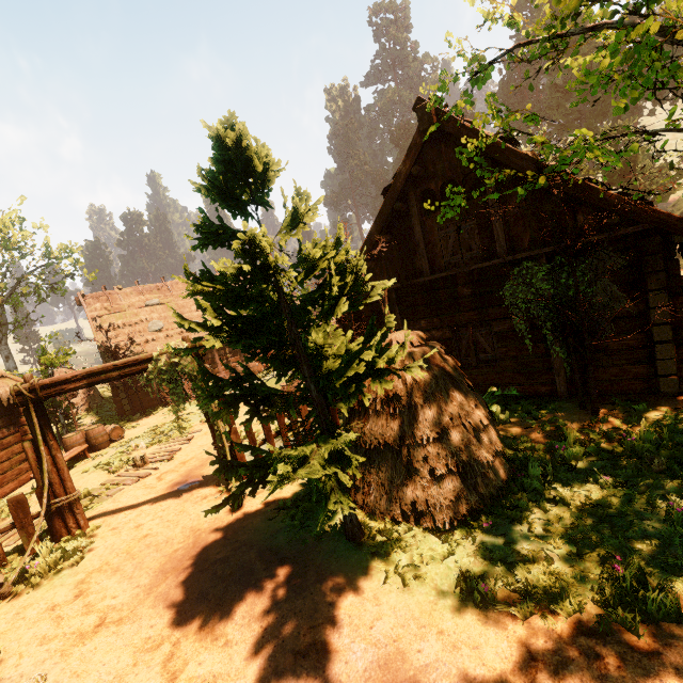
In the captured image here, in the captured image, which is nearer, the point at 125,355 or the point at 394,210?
the point at 394,210

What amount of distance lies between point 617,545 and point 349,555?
146 inches

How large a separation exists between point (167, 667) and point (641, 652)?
5494 millimetres

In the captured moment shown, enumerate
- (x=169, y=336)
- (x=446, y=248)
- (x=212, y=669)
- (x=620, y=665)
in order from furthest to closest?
(x=169, y=336)
(x=446, y=248)
(x=212, y=669)
(x=620, y=665)

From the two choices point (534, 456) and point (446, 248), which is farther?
point (446, 248)

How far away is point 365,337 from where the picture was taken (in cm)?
475

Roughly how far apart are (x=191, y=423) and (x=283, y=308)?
1261 centimetres

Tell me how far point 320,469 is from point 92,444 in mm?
14708

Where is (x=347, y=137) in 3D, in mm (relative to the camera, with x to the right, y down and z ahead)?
(1198, -41704, 69688)

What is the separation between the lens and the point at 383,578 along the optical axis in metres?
4.92

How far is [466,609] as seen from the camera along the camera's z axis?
4305mm

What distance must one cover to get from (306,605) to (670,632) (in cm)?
409

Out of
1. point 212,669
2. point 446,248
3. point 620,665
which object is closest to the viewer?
point 620,665

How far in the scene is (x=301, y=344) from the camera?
498 cm

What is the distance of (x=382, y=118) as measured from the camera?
242 feet

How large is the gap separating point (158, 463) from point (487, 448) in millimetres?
10449

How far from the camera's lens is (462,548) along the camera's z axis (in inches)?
205

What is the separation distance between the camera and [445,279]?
9.55m

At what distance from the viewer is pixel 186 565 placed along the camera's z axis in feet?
20.0

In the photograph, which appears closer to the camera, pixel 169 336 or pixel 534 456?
pixel 534 456

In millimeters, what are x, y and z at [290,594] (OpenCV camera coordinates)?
(-721, 3604, 4855)

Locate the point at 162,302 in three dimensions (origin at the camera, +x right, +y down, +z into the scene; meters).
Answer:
(-12.27, -2.67, 23.44)

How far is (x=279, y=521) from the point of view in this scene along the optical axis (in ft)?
21.3
